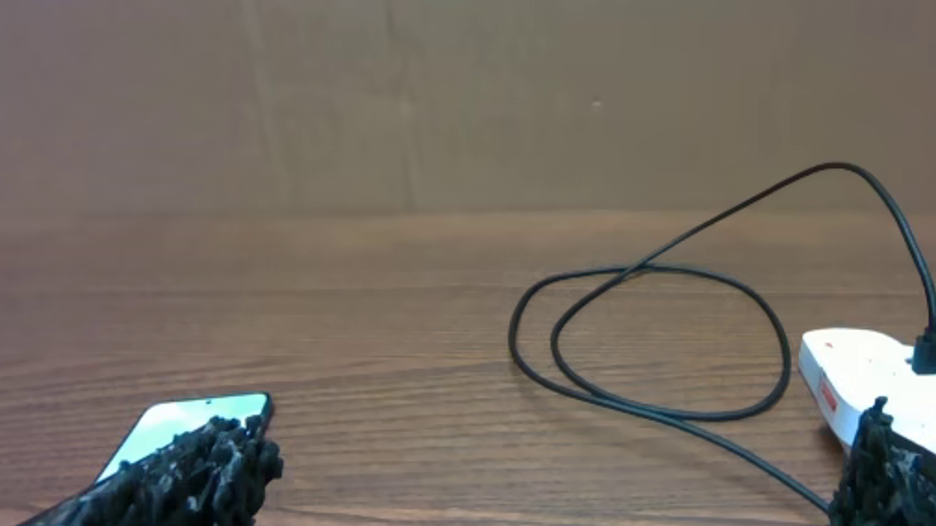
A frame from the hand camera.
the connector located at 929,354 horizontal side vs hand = Right.
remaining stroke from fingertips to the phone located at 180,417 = 21 cm.
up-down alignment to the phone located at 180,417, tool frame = Down 18 cm.
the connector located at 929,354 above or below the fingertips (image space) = Above.
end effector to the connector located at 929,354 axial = 17 cm.
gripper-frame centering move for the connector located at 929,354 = Right 18 cm, down 11 cm.
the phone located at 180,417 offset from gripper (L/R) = Left 23 cm.
